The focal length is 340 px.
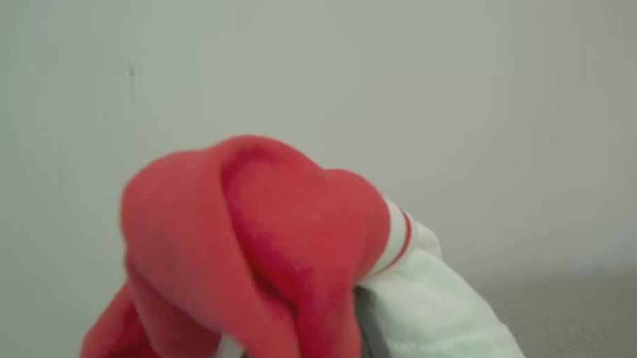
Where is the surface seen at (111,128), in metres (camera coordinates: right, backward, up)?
(-0.239, -0.407, 0.058)

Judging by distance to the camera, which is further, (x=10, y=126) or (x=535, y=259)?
(x=535, y=259)

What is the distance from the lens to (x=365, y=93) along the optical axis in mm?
457

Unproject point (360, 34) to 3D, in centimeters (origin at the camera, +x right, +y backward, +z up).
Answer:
(5.2, -43.9, 17.5)

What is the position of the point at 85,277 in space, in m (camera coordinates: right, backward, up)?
(-0.307, -0.440, -0.129)

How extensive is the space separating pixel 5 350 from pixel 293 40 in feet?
1.86

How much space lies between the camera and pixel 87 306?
0.45 metres

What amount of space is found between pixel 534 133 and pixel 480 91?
0.393ft

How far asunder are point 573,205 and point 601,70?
21.7cm

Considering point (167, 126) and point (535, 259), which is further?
point (535, 259)

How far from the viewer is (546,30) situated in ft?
1.58

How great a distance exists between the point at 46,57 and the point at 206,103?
6.60 inches

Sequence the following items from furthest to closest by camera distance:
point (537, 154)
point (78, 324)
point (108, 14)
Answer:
point (537, 154)
point (78, 324)
point (108, 14)

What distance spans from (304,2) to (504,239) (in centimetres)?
47.0

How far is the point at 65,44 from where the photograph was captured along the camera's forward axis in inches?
14.91

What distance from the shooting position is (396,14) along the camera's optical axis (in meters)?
0.44

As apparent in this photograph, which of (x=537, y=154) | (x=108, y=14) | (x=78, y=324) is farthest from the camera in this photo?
(x=537, y=154)

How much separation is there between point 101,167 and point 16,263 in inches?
6.68

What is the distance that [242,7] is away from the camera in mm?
407

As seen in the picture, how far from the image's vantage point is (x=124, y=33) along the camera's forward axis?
389 millimetres

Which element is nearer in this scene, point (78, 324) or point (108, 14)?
point (108, 14)

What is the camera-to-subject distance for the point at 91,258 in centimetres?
43.5

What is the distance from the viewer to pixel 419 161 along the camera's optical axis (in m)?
0.50
